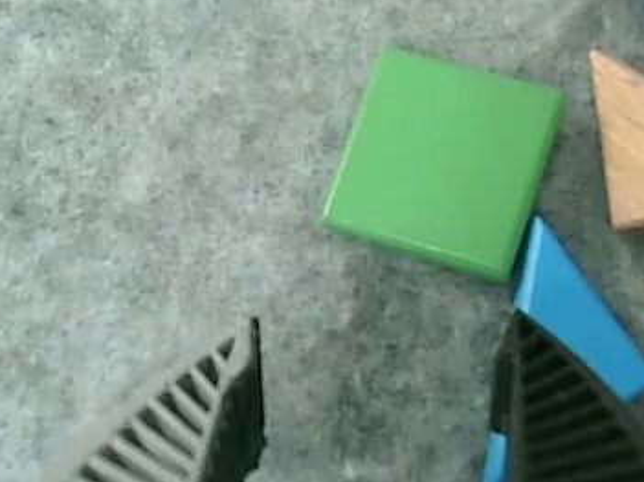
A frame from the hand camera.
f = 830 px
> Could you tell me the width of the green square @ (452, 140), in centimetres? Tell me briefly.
roughly 3 cm
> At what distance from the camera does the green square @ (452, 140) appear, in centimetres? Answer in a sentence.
It's roughly 14 cm from the lens.
